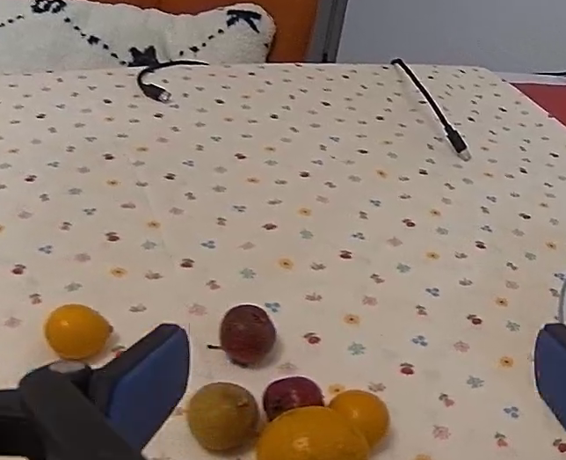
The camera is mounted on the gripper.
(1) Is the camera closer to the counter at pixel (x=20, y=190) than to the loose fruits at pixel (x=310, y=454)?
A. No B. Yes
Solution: A
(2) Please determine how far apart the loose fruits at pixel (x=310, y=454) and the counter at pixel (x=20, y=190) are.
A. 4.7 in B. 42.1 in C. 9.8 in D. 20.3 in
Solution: C
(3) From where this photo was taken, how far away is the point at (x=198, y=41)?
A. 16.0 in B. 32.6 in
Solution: B
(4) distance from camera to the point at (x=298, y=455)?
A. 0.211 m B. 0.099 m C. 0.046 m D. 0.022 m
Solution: A
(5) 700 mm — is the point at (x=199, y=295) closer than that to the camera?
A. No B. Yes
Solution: B
